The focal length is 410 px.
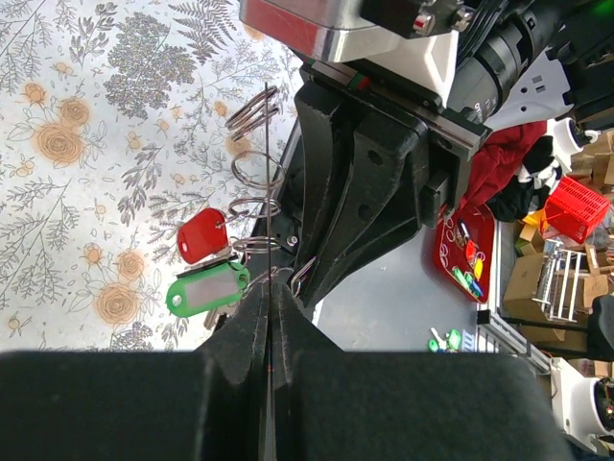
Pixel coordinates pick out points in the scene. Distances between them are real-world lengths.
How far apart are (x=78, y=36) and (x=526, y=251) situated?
3.136 metres

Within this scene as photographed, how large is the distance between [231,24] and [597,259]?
342.3cm

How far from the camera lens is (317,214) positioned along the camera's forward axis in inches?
8.08

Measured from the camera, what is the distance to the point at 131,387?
0.102 feet

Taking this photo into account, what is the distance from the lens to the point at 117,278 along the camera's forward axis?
40.1 centimetres

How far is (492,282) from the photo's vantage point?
878 mm

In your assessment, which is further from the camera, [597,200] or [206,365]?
[597,200]

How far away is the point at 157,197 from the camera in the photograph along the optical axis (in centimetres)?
45.4

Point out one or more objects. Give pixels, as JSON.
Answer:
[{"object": "green key", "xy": [206, 289]}, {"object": "red key", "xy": [201, 233]}]

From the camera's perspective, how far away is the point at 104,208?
0.411 meters

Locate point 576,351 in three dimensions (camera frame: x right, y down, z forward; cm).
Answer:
(138.9, 62.4, 220.6)

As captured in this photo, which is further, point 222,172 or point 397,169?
point 222,172

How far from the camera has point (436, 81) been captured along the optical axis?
147mm

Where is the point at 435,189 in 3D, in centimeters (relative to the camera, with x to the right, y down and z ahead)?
(5.7, -1.8, 19.1)

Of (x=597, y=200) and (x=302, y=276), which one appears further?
(x=597, y=200)

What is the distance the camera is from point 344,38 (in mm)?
113

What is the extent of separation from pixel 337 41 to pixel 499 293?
0.904 m

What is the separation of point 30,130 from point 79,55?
11.0 cm
